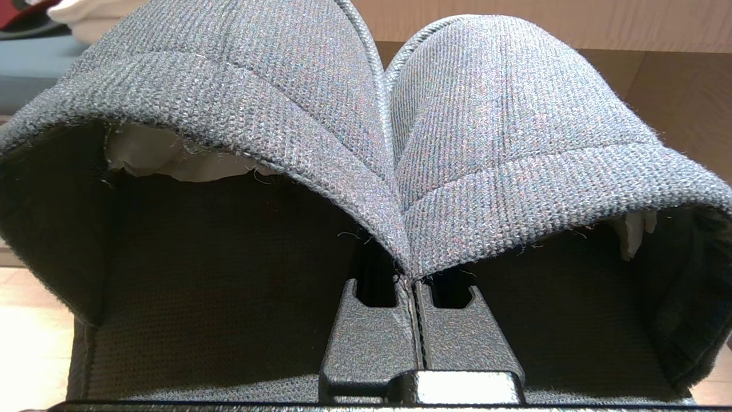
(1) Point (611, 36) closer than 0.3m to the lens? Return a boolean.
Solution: False
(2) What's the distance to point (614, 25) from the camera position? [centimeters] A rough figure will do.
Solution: 60cm or so.
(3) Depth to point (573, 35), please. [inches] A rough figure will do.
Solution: The camera is 24in from point (573, 35).
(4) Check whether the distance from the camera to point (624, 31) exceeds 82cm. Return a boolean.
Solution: False
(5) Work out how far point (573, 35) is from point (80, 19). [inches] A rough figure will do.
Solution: About 37in.
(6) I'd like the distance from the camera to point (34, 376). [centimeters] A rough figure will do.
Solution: Around 74cm.
